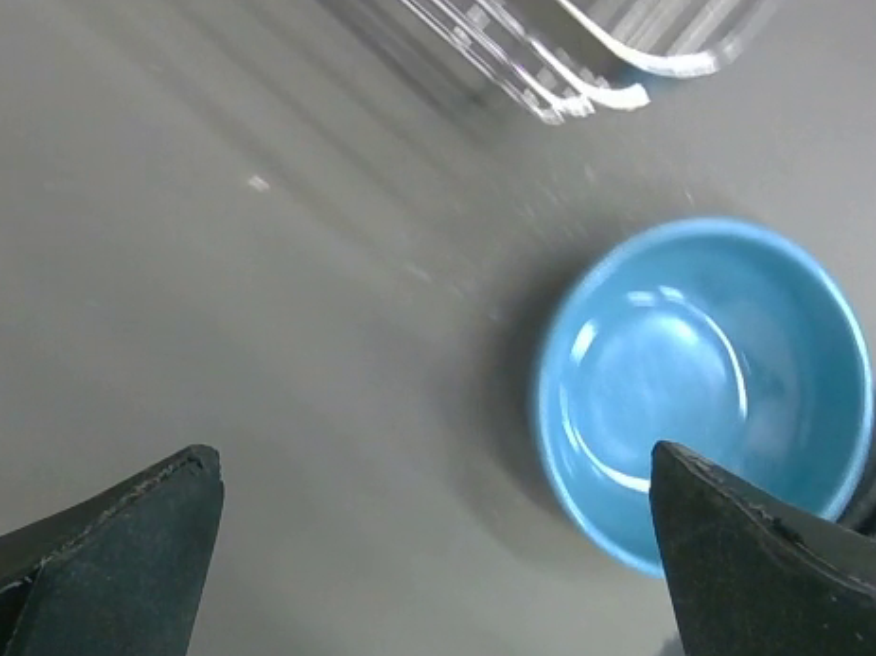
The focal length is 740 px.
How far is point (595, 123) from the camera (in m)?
0.269
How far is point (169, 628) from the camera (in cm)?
12.1
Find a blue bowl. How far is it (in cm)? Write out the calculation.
Location: (710, 339)
Edge pixels: (537, 441), (861, 335)
Span in pixels = √((861 − 537)² + (441 − 335)²) = 341 px
Actual span ≈ 11.4 cm
Depth = focal length × actual span ÷ span in pixels = 740 × 11.4 ÷ 341 = 24.7 cm
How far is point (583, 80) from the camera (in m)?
0.268
